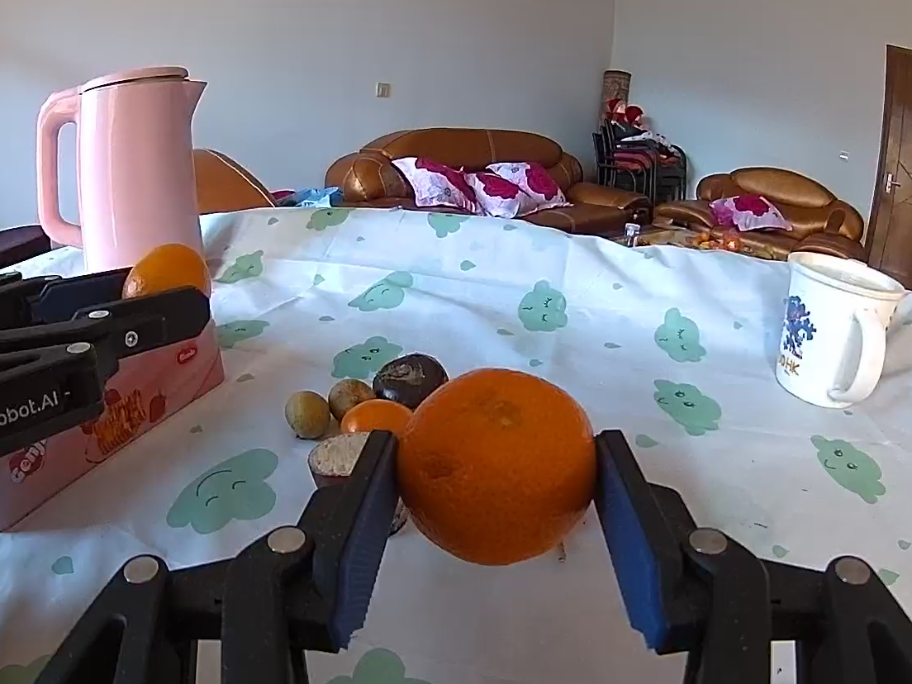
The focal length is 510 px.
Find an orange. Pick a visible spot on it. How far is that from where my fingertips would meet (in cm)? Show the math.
Where the fingertips would meet: pixel (497, 451), depth ≈ 12.9 cm
Orange: pixel (497, 456), depth ≈ 9.9 cm
Ahead = object depth - fingertip depth = 9.9 - 12.9 = -3.0 cm
Right of the fingertips ≈ 0.0 cm
Down from the fingertips ≈ -0.7 cm
Straight-line distance = sqrt(ahead^2 + right^2 + down^2) = sqrt((-3.0)^2 + 0.0^2 + (-0.7)^2) = 3.1 cm
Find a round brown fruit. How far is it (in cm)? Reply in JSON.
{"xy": [305, 411], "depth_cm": 24.9}
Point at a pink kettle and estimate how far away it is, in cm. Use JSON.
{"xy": [135, 116], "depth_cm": 35.6}
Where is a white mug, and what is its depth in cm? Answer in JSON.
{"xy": [842, 303], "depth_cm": 28.1}
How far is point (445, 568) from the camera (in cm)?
18.1
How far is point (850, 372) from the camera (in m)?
0.288
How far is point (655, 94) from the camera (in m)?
4.115
